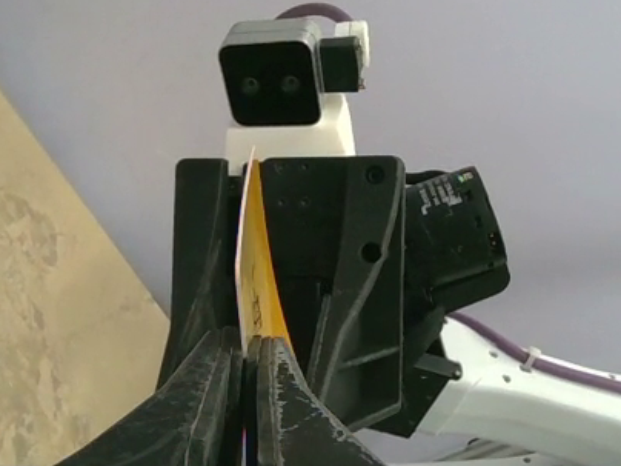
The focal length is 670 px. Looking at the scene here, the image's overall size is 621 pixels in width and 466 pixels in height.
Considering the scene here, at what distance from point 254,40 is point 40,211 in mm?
393

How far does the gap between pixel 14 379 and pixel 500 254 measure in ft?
1.16

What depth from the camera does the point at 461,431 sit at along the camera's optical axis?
416mm

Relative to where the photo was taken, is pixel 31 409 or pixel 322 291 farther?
pixel 31 409

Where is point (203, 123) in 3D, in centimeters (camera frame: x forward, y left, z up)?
(66.9, 10.9, 11.1)

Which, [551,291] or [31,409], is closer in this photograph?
[31,409]

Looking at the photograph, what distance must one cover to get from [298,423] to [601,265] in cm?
68.8

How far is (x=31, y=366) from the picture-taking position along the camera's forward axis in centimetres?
49.8

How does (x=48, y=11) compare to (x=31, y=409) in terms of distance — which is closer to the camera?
(x=31, y=409)

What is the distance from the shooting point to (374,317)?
25.4 centimetres

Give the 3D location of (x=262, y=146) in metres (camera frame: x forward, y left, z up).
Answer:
(0.296, 0.022, 0.038)

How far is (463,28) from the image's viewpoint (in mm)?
621

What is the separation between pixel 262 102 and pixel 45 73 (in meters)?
0.45

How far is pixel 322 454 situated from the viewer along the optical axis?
3.15 inches

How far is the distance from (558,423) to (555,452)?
26mm

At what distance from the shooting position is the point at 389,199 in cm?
26.0

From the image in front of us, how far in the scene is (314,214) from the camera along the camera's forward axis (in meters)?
0.27

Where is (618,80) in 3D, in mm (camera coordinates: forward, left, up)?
(632, -287, 142)

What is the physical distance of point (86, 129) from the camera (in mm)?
677

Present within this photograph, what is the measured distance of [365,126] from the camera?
66.1 centimetres

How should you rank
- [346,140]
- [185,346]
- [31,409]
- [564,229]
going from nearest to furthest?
[185,346] < [346,140] < [31,409] < [564,229]

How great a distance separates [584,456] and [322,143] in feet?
0.94

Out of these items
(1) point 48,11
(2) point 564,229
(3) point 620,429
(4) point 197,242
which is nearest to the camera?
(4) point 197,242
